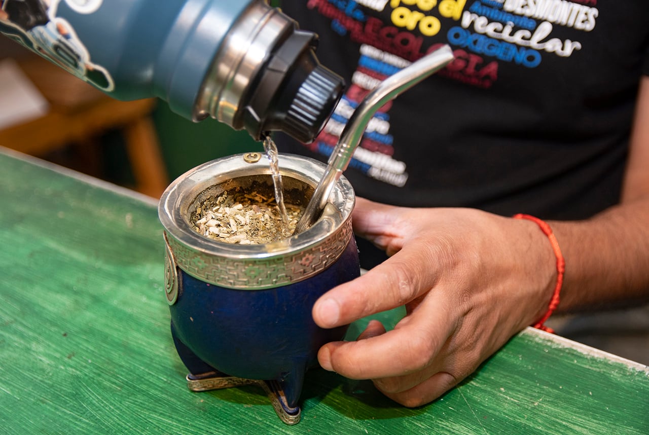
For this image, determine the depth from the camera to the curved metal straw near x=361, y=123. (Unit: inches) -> 14.6 in.
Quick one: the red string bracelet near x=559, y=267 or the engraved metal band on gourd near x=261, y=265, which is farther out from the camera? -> The red string bracelet.
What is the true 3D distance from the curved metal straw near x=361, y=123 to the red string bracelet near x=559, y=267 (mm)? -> 174 mm.
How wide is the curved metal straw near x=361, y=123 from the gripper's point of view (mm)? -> 8 mm.
